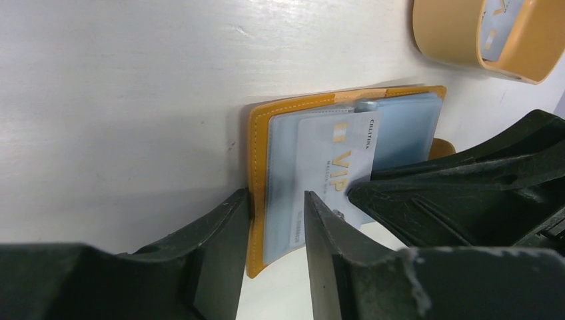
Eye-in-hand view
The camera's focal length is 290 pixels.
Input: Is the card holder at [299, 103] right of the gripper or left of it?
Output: right
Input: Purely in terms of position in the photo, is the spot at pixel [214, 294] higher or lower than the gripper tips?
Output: lower
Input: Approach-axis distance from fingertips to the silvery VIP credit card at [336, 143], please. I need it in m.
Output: 0.029 meters
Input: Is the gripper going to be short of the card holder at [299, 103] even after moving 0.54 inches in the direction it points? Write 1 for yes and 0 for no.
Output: 1
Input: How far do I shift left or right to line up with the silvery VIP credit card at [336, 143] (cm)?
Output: 3.2 centimeters right
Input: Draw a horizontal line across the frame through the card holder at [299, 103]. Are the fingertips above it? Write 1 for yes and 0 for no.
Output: 0
